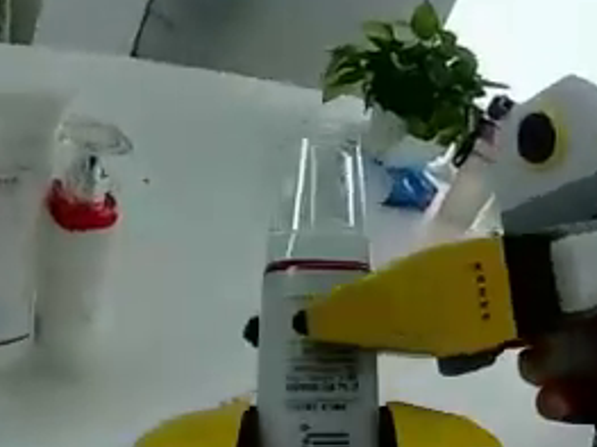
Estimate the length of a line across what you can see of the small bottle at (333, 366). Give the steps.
Actual size ≈ 2.6 cm
Edges: (259, 366), (375, 366)
Size in the image = 375 - 259 = 116 px
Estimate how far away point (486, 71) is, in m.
2.252
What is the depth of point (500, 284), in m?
0.093
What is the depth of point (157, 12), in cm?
331.2
